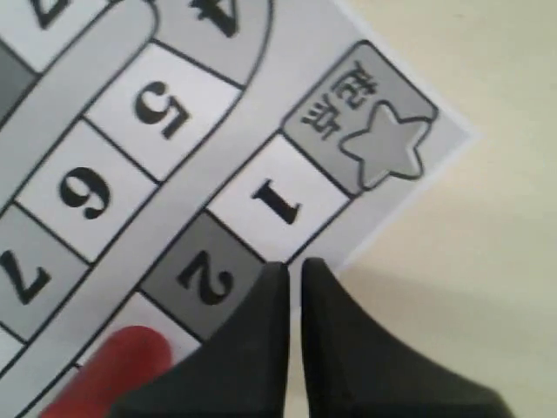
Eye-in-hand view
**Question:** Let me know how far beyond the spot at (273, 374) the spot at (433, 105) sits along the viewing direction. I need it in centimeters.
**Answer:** 12.3

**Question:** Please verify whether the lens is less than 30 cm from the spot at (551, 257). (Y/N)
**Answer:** Y

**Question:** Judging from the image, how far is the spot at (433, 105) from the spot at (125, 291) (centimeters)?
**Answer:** 15.8

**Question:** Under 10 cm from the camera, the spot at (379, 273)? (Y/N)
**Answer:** N

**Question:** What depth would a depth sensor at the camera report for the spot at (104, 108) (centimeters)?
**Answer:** 18.4

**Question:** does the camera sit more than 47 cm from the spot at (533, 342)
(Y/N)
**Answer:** N

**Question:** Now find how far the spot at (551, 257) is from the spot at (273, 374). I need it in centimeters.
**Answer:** 17.8

